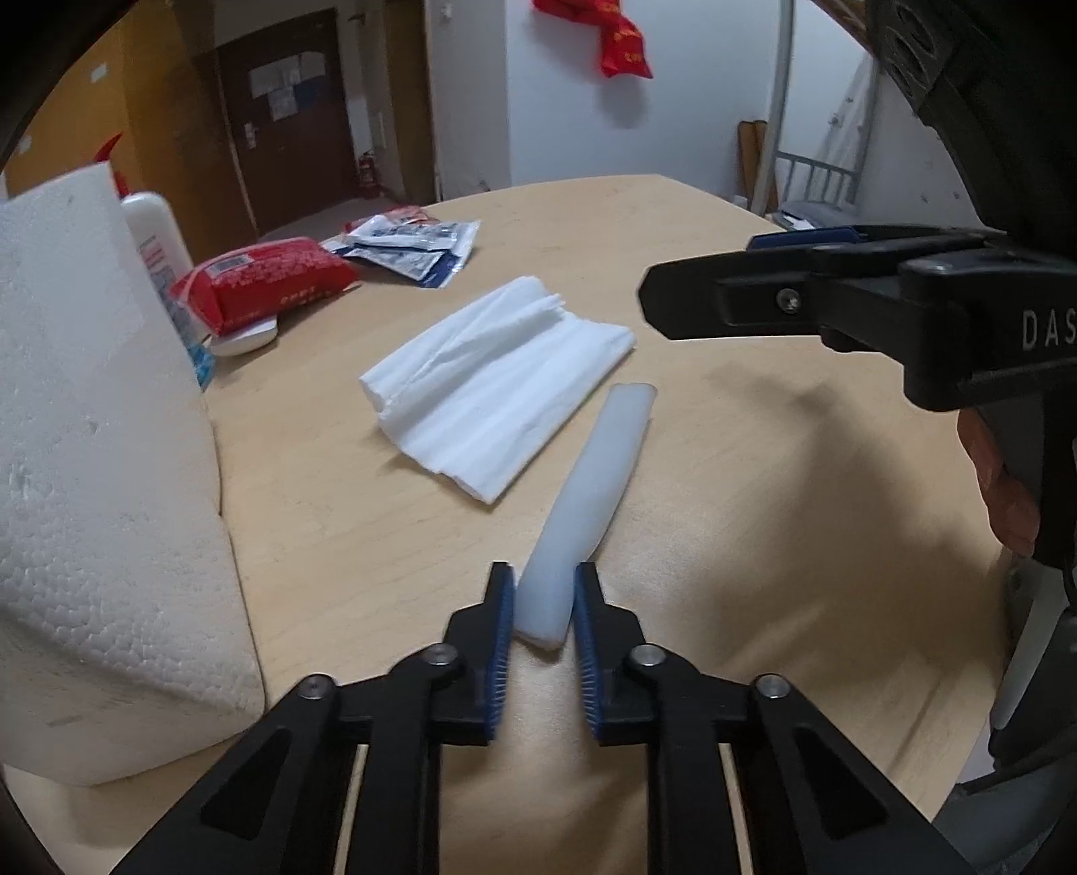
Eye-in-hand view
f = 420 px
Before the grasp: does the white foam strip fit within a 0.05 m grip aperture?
Yes.

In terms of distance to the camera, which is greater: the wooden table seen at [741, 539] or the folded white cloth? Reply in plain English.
Seen from the camera, of the wooden table and the folded white cloth the further one is the folded white cloth.

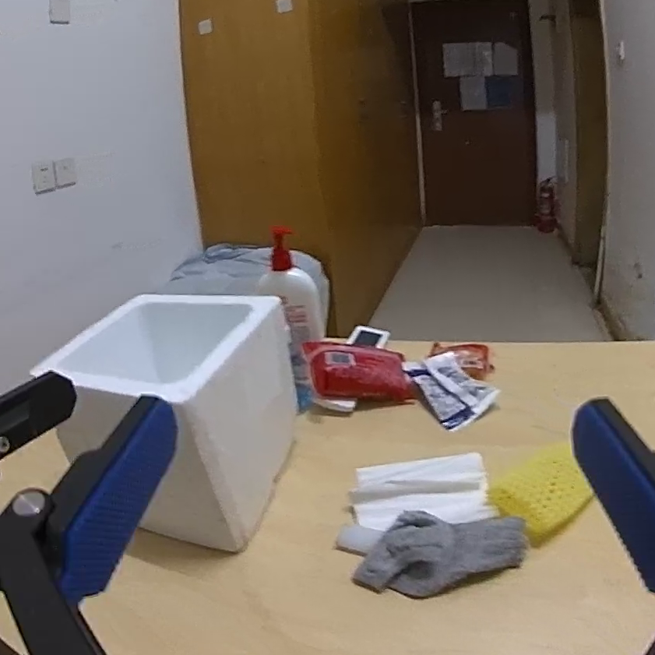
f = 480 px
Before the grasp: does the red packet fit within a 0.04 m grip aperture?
No.

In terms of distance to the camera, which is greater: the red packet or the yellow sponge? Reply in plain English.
Seen from the camera, of the red packet and the yellow sponge the further one is the red packet.

